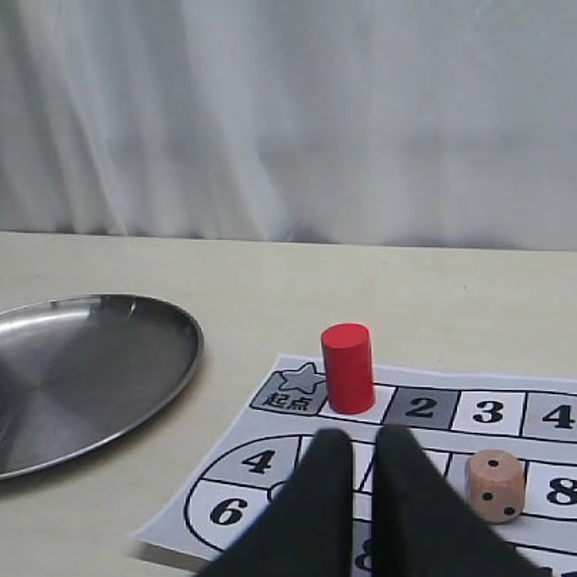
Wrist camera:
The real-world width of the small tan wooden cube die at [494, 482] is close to 1.2 inches.
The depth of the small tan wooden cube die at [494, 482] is 14.9 inches.
